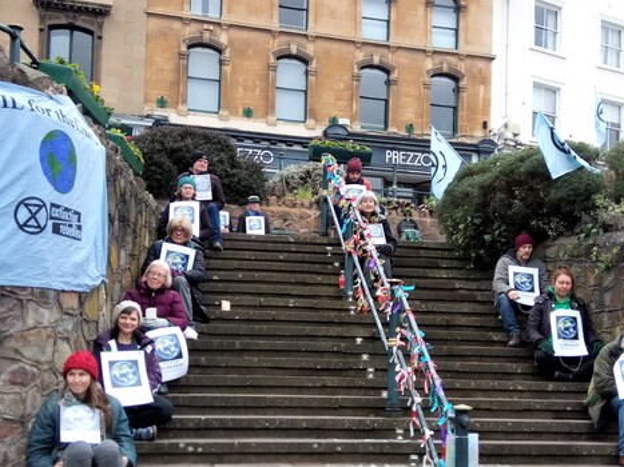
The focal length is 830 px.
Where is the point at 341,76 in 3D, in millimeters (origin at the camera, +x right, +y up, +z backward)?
(906, 4712, -25434)

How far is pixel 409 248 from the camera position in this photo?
39.3 feet

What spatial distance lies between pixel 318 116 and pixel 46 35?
7817 millimetres

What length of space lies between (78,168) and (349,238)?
5359mm

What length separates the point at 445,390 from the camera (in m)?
8.43

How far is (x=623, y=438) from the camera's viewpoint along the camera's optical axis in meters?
7.28

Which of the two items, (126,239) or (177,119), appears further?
(177,119)

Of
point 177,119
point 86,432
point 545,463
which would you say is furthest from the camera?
point 177,119

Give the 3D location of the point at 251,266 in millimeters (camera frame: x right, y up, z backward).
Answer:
(-806, -448, -11183)

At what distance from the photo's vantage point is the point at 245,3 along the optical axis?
25.1 metres

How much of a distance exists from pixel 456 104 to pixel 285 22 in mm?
5816

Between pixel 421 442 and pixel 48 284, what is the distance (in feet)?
11.2

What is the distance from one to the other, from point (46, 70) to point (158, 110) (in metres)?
16.4

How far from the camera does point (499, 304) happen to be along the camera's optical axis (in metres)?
10.1

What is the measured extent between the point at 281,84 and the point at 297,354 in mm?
17044

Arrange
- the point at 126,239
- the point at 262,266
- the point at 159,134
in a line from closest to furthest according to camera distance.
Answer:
the point at 126,239, the point at 262,266, the point at 159,134

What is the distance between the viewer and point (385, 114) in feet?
84.4

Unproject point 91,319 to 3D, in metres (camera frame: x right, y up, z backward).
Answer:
(-1.94, -0.77, -7.35)

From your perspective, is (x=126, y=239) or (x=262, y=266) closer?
(x=126, y=239)

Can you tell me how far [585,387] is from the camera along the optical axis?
8.80 metres

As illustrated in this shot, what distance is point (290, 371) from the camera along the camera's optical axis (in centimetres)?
874

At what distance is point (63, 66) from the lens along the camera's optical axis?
7.51 meters

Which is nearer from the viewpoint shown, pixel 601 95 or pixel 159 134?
pixel 159 134
